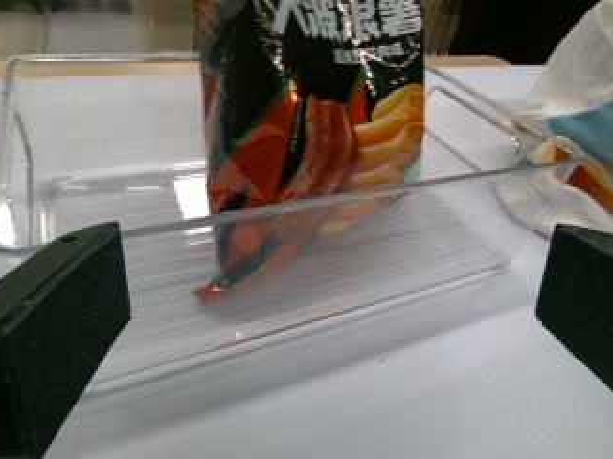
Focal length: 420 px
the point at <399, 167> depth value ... 21 cm
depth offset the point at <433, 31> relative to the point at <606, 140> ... 154 cm
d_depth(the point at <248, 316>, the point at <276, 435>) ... 3 cm
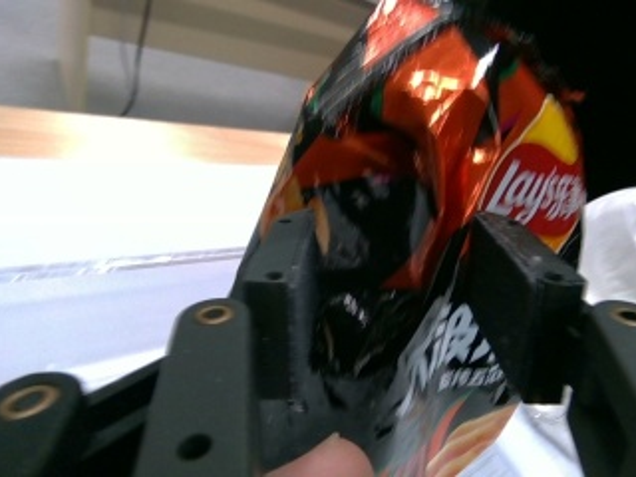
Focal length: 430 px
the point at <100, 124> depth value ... 37 cm
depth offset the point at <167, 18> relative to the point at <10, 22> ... -48 cm
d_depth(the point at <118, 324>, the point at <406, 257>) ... 13 cm
